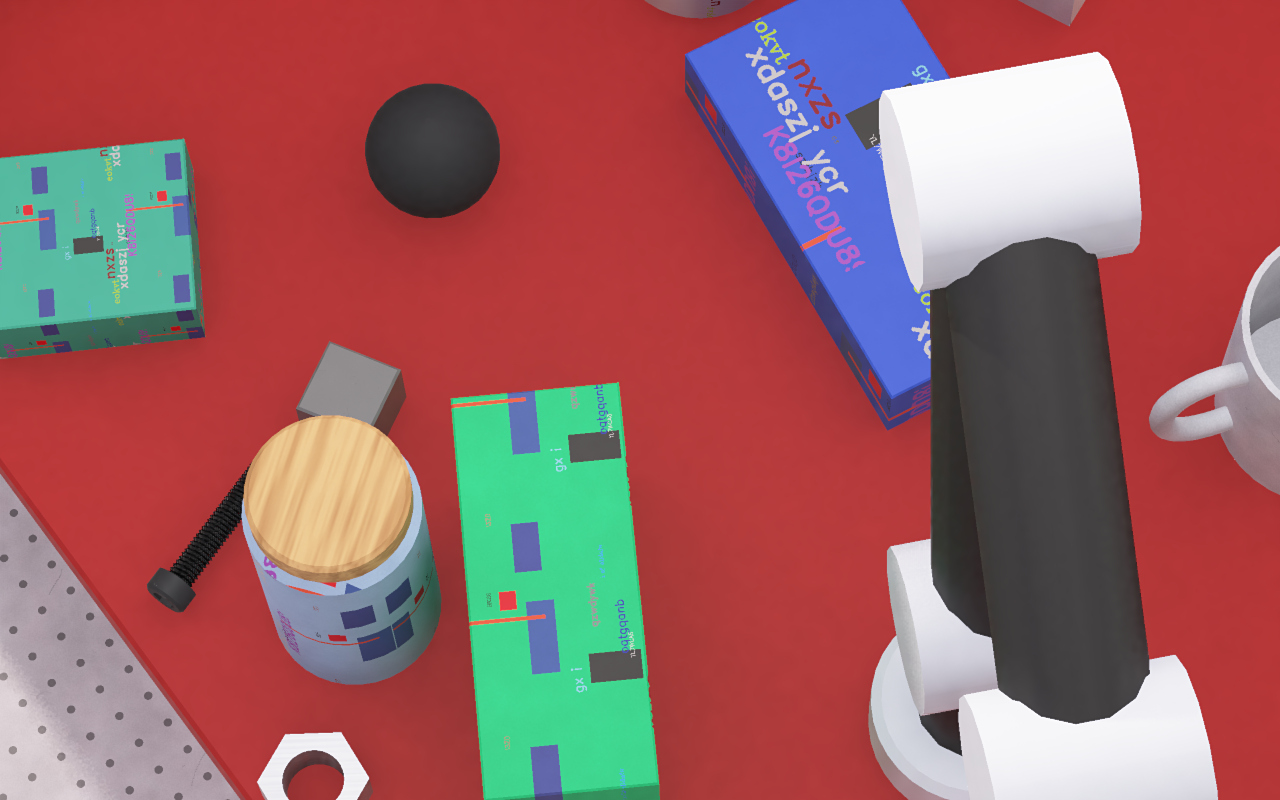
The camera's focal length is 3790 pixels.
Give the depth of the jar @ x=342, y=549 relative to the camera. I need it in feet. around 4.6 feet
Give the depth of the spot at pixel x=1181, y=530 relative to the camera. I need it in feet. around 5.1 feet
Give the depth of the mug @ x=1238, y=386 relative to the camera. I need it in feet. around 4.9 feet
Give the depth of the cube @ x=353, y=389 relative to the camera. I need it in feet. around 5.1 feet
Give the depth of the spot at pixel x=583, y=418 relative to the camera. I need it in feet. around 4.8 feet
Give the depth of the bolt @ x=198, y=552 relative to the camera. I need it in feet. around 5.1 feet
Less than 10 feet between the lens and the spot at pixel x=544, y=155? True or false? true
